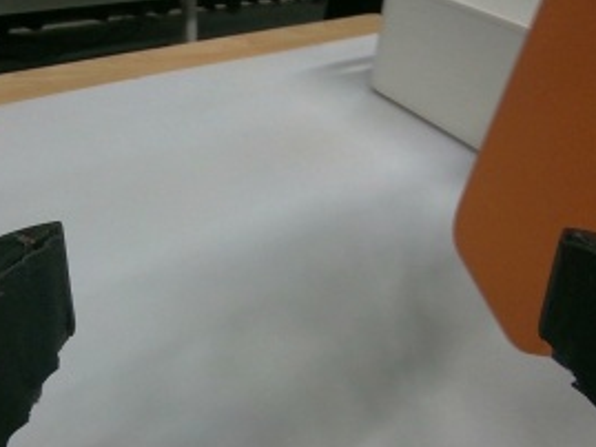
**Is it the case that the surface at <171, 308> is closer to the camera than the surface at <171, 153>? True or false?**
True.

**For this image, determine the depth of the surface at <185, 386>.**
199 millimeters.

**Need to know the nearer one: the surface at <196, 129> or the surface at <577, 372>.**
The surface at <577, 372>.

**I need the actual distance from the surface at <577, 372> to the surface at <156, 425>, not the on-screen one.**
151 millimeters.

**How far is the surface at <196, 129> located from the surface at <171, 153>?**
36 millimeters.

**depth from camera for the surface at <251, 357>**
214 millimeters.

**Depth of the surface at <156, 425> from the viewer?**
184 millimeters.

